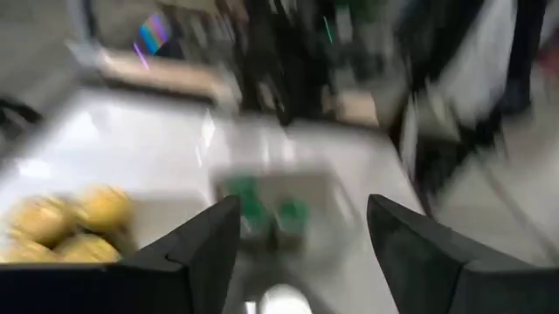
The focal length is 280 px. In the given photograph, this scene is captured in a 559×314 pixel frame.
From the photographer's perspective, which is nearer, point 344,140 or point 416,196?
point 416,196

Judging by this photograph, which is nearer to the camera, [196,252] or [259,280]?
[196,252]

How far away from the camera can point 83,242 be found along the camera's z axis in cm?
24.4

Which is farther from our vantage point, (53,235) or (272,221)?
(272,221)

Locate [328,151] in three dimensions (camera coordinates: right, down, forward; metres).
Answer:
(0.097, -0.016, 0.577)

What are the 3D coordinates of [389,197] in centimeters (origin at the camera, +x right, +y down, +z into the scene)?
(19.9, 7.0, 51.8)

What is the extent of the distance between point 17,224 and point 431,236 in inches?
12.70

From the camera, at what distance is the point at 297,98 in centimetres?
34.3

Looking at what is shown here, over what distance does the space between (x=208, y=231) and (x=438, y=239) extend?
5.8 cm

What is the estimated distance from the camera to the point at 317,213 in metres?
0.457

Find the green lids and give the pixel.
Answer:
(262, 209)

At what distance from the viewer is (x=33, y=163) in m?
0.425

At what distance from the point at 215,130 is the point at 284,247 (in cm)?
28.3

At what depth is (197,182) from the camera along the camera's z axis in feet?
1.510

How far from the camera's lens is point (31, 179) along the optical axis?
0.406m

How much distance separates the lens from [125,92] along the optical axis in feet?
1.945

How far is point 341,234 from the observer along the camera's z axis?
1.437ft

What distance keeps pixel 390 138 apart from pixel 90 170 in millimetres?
598
